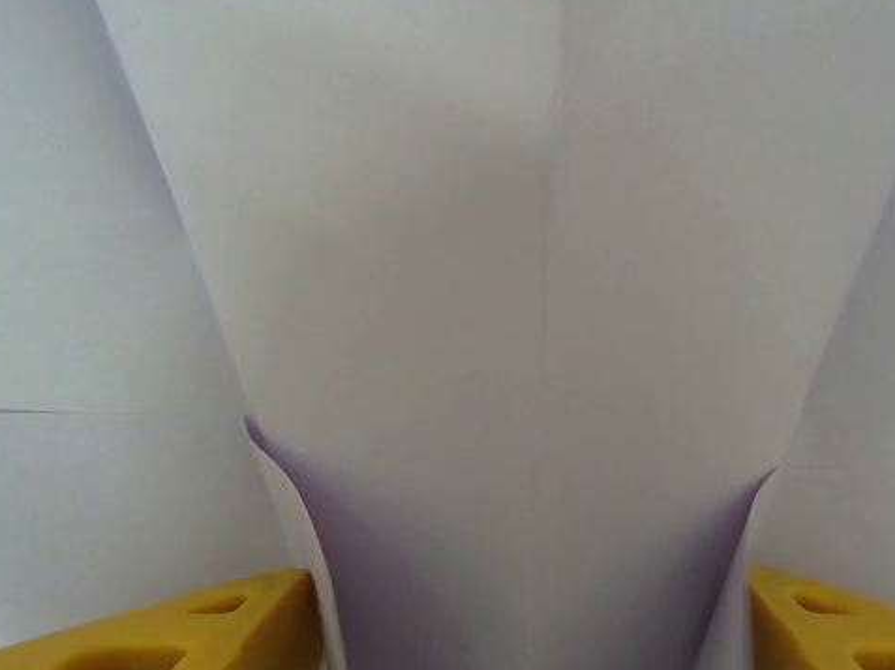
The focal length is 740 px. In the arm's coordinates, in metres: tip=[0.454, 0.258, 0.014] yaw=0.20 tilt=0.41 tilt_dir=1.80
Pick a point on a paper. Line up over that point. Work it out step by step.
Paper: at (62, 293)
Going straight down, the gripper lands at: (520, 601)
Gap right in the image ≈ -0.050 m
Gap up in the image ≈ 0.040 m
Image right, in the arm's axes = (cos(yaw), sin(yaw)) = (cos(0.20), sin(0.20)) = (0.980, 0.199)
Image up, in the arm's axes = (-sin(yaw), cos(yaw)) = (-0.199, 0.980)
Move = gap right · image right + gap up · image up = -0.050 · (0.980, 0.199) + 0.040 · (-0.199, 0.980) = (-0.057, 0.029) m
Target = tip + move = (0.454, 0.258) + (-0.057, 0.029) = (0.397, 0.287) m
Distance to move = √((-0.057)² + 0.029²) = 0.064 m
Lined up before the move (within 0.02 m)? 0.064 ≥ 0.02, so no
